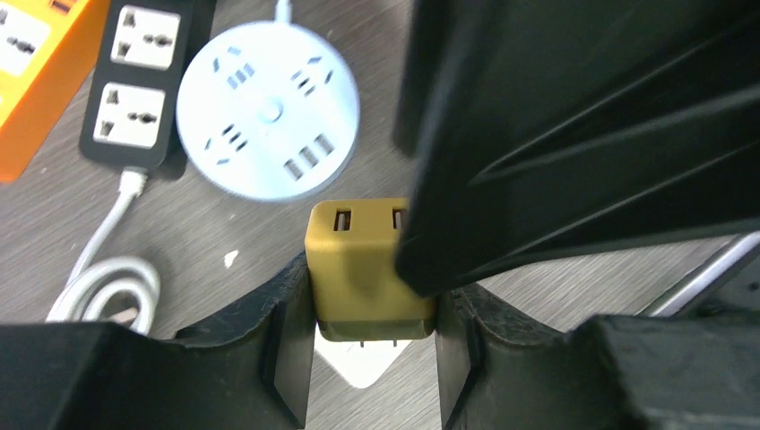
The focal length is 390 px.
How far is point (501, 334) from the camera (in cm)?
7.2
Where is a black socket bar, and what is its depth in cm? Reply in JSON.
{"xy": [138, 81], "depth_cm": 22.7}
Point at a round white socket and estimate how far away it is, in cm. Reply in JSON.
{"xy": [267, 110], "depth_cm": 23.1}
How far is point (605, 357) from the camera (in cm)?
3.8
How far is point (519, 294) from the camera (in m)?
0.268
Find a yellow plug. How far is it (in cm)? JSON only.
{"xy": [358, 261], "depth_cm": 11.2}
